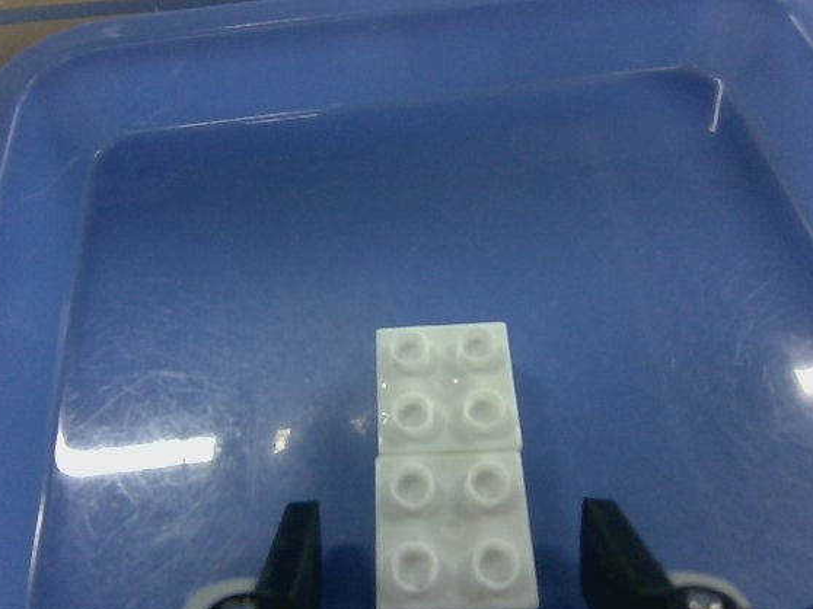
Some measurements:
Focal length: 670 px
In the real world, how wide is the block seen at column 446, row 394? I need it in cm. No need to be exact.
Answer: 3 cm.
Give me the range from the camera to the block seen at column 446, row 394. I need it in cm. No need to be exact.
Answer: 16 cm.
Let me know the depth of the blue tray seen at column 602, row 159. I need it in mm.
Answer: 218 mm.
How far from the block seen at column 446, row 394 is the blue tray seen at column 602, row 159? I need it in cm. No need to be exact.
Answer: 11 cm.
